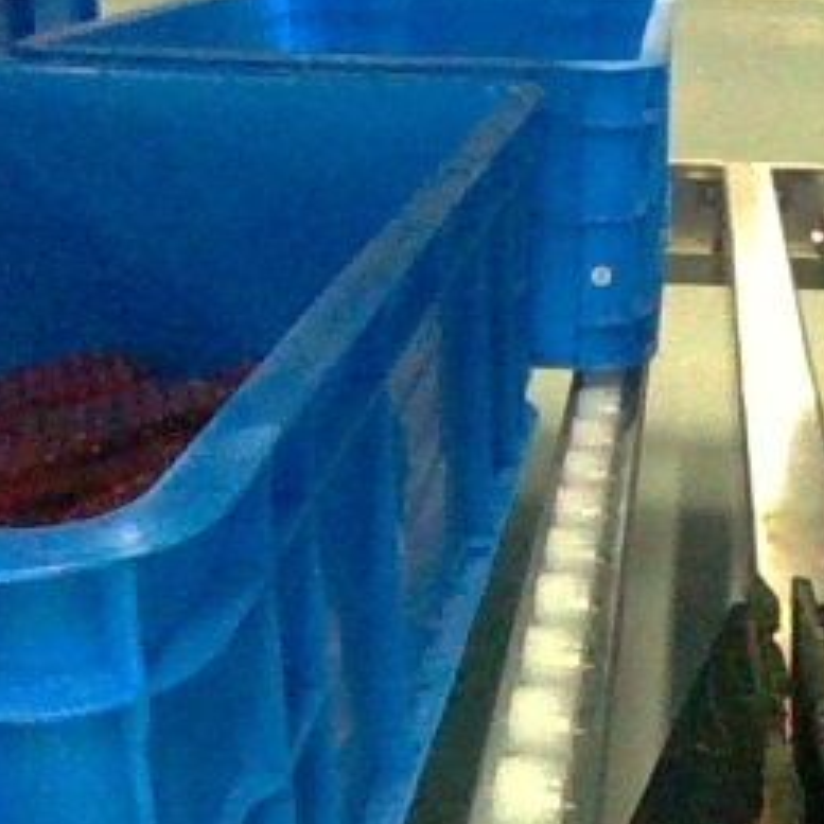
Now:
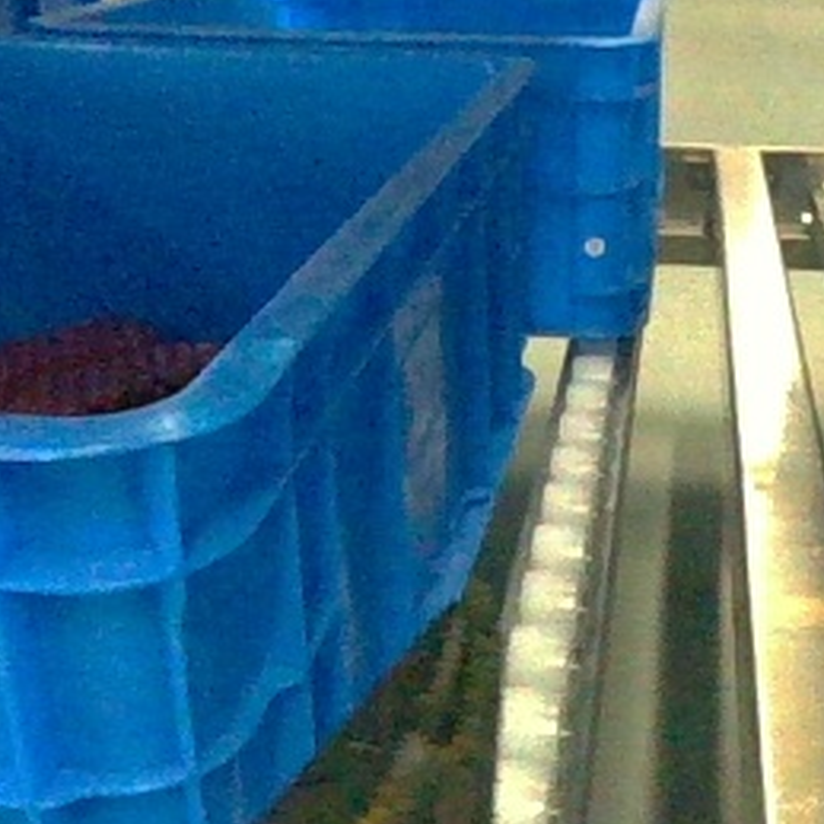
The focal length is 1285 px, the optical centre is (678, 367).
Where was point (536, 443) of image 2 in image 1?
[539, 482]
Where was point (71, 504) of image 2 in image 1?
[21, 625]
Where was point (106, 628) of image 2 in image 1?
[62, 753]
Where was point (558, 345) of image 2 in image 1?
[563, 377]
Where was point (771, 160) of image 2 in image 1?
[781, 177]
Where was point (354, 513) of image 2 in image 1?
[344, 591]
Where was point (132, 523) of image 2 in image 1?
[89, 643]
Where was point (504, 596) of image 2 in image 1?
[506, 655]
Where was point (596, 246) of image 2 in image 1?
[603, 275]
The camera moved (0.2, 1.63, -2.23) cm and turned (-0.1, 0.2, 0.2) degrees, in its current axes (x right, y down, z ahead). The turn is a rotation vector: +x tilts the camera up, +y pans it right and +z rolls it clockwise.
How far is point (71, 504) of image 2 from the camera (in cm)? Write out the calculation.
Same point in image 1: (21, 625)
Lens distortion: small
Without the rotation = (21, 625) rotated by (0.1, -0.2, -0.2) degrees = (16, 625)
Shift in y = 625 − 504 = 121 px
Pixels from centre = 625 − 367 = 258 px
Depth = (focal length × move down − pixels from centre × move ahead) ÷ shift = (1285 × 1.63 − 258 × (-2.23)) ÷ 121 = (2094.55 − (-575.34)) ÷ 121 = 2669.89 ÷ 121 = 22.1 cm
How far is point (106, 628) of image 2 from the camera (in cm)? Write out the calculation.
Same point in image 1: (62, 753)
Lens distortion: small
Without the rotation = (62, 753) rotated by (0.1, -0.2, -0.2) degrees = (58, 753)
Shift in y = 753 − 628 = 125 px
Pixels from centre = 753 − 367 = 386 px
Depth = (focal length × move down − pixels from centre × move ahead) ÷ shift = (1285 × 1.63 − 386 × (-2.23)) ÷ 125 = (2094.55 − (-860.78)) ÷ 125 = 2955.33 ÷ 125 = 23.6 cm
